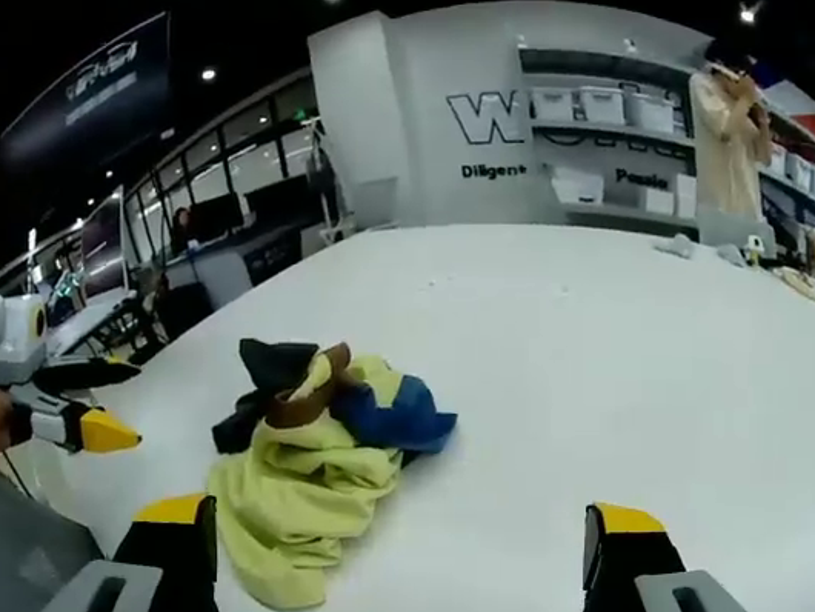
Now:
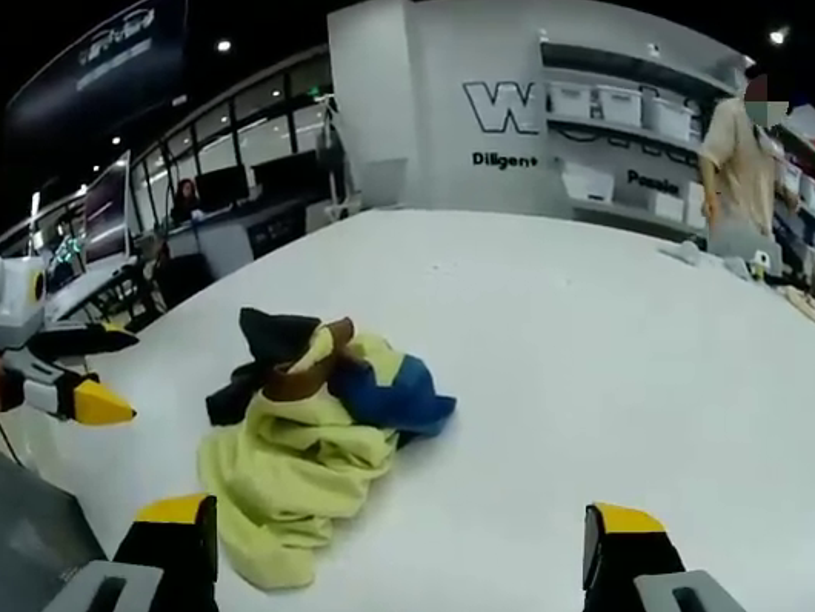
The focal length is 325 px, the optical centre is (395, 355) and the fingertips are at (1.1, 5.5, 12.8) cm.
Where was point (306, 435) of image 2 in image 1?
[311, 460]
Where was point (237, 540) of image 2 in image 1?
[249, 563]
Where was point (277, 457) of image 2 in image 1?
[283, 482]
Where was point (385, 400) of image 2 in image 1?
[386, 421]
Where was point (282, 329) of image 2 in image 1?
[281, 358]
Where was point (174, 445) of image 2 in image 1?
[182, 470]
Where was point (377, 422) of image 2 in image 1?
[379, 442]
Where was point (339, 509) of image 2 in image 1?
[346, 529]
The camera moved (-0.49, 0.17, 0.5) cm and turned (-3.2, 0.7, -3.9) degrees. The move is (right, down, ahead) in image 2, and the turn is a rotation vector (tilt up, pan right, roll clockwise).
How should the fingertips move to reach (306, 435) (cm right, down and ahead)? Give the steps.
Match in image 1: (311, 460)
Lens distortion: small
With the camera's turn undone = (311, 460) rotated by (3.2, -0.7, 3.9) degrees = (302, 435)
Parallax in x = 302 - 306 = -4 px, too small to triangulate
Depth by eye: about 19.3 cm
Right of the camera: about -5.5 cm
Down from the camera: about 5.0 cm
Offset = (right, down, depth) - fingertips = (-5.5, 5.0, 19.3) - (1.1, 5.5, 12.8) = (-6.6, -0.5, 6.5) cm
Is that point where the fingertips would close? no
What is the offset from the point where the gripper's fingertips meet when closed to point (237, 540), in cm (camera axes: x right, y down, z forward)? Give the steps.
Match in image 1: (249, 563)
Lens distortion: too large to triangulate
Depth by eye: about 15.2 cm
Right of the camera: about -9.3 cm
Down from the camera: about 10.9 cm
Offset = (right, down, depth) - fingertips = (-9.3, 10.9, 15.2) - (1.1, 5.5, 12.8) = (-10.4, 5.4, 2.4) cm
Is that point where the fingertips would close? no
